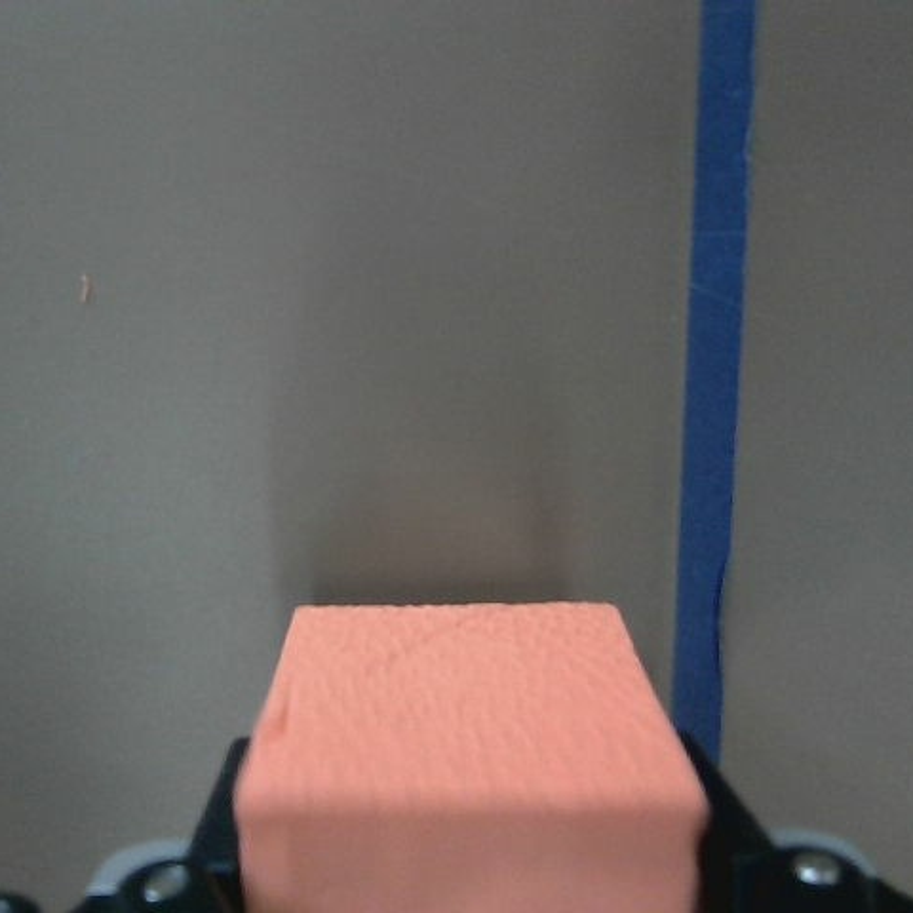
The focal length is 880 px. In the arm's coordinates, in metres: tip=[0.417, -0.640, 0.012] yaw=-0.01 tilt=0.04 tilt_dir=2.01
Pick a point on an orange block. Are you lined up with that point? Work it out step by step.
Orange block: at (455, 759)
Going straight down, the gripper lands at: (456, 750)
Offset right in the picture ~ -0.002 m
Offset up in the picture ~ 0.020 m
Picture right, in the arm's axes = (cos(yaw), sin(yaw)) = (cos(-0.01), sin(-0.01)) = (1.000, -0.010)
Picture up, in the arm's axes = (-sin(yaw), cos(yaw)) = (0.010, 1.000)
Move = offset right * picture right + offset up * picture up = -0.002 * (1.000, -0.010) + 0.020 * (0.010, 1.000) = (-0.002, 0.020) m
Target = tip + move = (0.417, -0.640) + (-0.002, 0.020) = (0.415, -0.620) m
Distance to move = sqrt((-0.002)**2 + 0.020**2) = 0.02010 m
Lined up (within 0.02 m)? 0.02010 >= 0.02, so no
